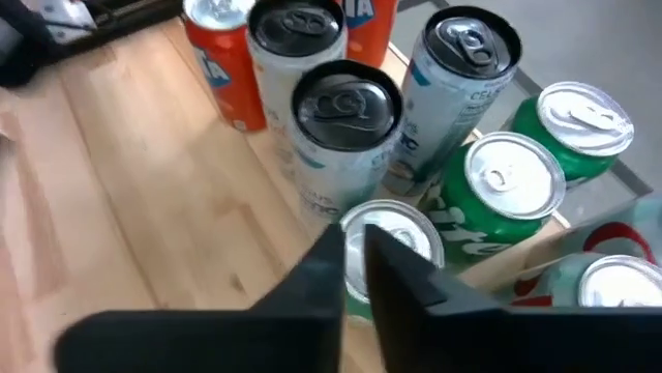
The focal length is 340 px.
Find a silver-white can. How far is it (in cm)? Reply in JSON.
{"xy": [468, 48], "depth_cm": 17.7}
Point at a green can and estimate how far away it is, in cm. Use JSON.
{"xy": [571, 118], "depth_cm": 19.6}
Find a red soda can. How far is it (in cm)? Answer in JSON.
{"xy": [214, 22], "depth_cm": 22.7}
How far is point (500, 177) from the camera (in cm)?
18.1
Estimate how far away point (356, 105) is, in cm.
15.9
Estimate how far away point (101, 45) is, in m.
0.44
